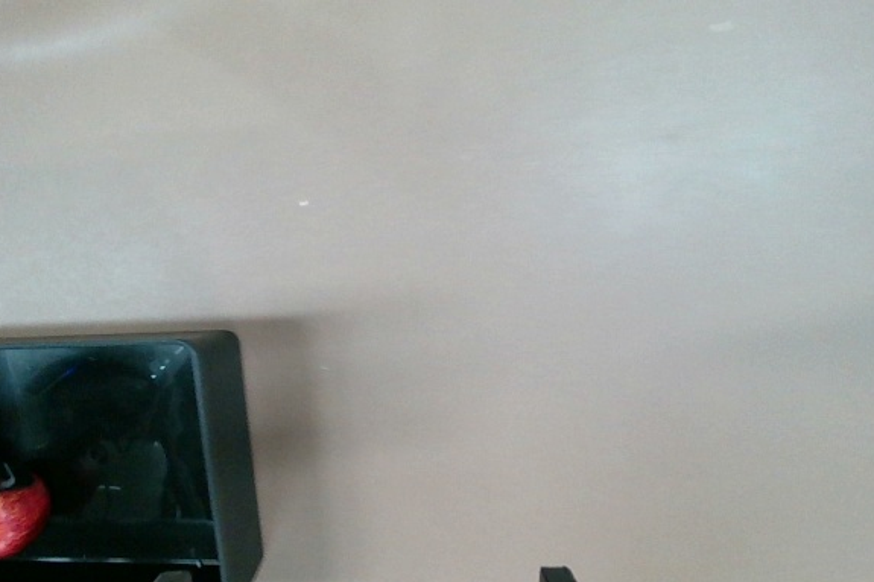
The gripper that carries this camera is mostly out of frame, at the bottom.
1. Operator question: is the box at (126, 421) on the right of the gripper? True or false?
False
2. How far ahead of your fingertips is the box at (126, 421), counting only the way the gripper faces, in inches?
Roughly 13.9 in
